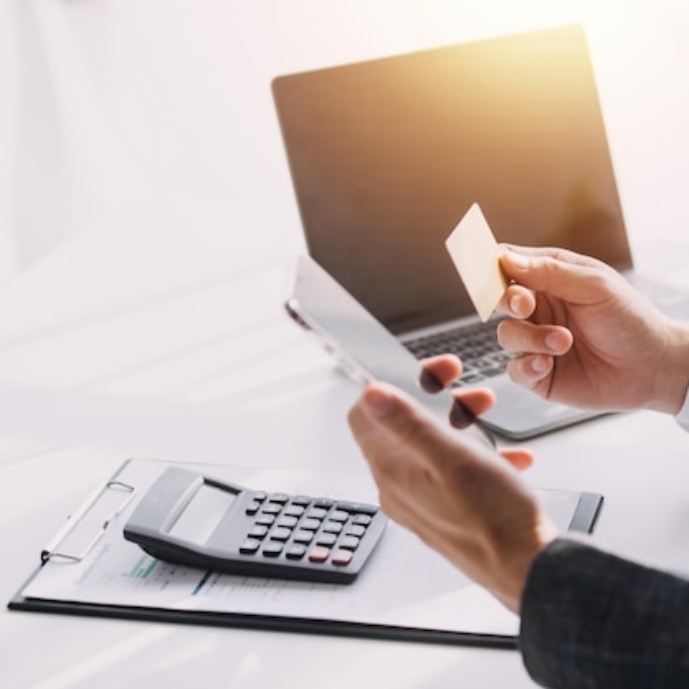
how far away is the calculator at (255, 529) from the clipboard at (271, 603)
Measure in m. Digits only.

0.062

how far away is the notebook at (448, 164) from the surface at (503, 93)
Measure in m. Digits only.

0.074

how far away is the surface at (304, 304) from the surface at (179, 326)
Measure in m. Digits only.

0.376

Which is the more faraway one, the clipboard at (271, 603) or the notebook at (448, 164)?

notebook

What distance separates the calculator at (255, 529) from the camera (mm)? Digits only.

1106

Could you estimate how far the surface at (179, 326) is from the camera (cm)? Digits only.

146.3

